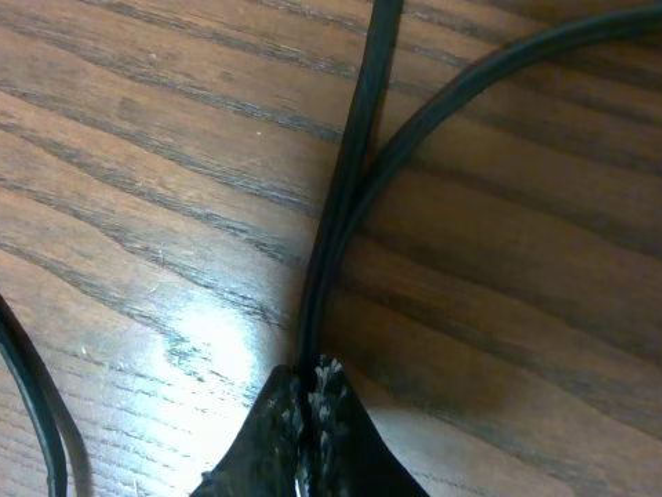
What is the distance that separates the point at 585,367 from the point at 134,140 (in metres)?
0.105

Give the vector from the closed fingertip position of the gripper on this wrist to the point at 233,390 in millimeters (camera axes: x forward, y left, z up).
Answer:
(7, 15, 2)

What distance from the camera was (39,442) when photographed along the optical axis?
0.356 feet

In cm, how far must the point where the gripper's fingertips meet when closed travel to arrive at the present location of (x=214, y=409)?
2.1

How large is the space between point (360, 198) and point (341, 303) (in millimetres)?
23

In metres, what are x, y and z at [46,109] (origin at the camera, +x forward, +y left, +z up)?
(0.095, 0.064, 0.031)

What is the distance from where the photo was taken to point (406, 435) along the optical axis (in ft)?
0.325

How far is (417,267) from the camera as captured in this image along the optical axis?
93 millimetres

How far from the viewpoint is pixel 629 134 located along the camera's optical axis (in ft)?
0.282

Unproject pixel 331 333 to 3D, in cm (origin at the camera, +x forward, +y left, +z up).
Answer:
(9.7, 0.0, -1.8)

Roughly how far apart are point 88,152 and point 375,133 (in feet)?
0.207

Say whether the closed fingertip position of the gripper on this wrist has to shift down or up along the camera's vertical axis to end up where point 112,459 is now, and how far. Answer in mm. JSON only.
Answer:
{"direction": "down", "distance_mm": 18}

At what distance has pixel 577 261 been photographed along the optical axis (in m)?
0.090

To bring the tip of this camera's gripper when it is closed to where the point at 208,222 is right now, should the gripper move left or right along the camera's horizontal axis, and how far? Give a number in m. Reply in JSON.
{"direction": "left", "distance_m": 0.019}

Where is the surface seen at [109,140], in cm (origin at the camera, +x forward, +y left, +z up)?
(9.5, 4.9, 2.4)

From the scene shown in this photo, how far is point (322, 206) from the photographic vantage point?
0.093 m

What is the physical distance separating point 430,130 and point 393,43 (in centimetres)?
1.8

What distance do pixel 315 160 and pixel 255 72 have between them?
0.85 inches

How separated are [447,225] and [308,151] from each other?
32 millimetres

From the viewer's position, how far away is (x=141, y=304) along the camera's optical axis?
100 millimetres

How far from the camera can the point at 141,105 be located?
0.093 m

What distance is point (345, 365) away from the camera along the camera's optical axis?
3.85 inches
